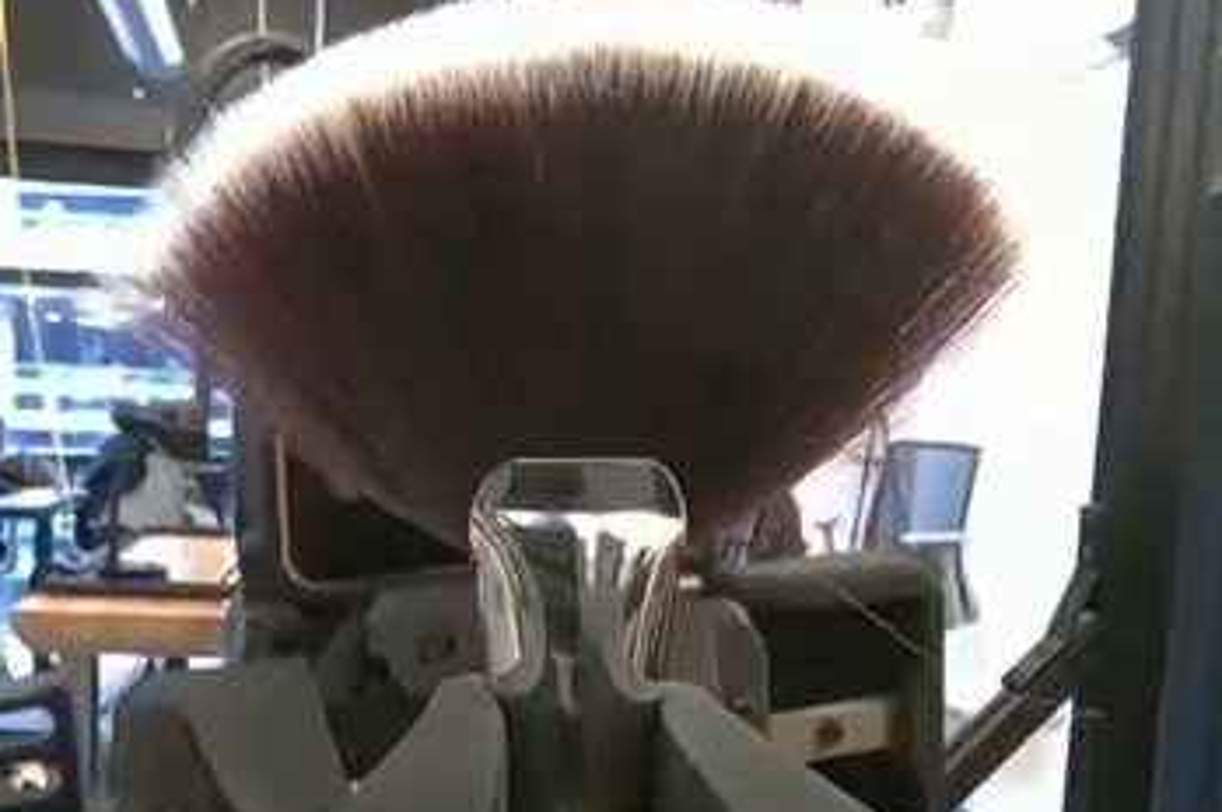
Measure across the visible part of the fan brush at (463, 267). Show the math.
Real span ≈ 9.4 cm
Edge pixels: (155, 276), (1016, 251)
Apparent span = √((1016 - 155)² + (276 - 251)²) = 861 px
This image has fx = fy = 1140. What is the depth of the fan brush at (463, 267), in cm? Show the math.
Distance = focal length · real span / apparent span = 1140 · 9.4 / 861 = 12.4 cm
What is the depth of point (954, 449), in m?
3.875
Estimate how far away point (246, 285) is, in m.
0.121
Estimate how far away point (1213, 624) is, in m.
2.500
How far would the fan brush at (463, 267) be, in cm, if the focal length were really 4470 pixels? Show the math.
Distance = focal length · real span / apparent span = 4470 · 9.4 / 861 = 48.8 cm
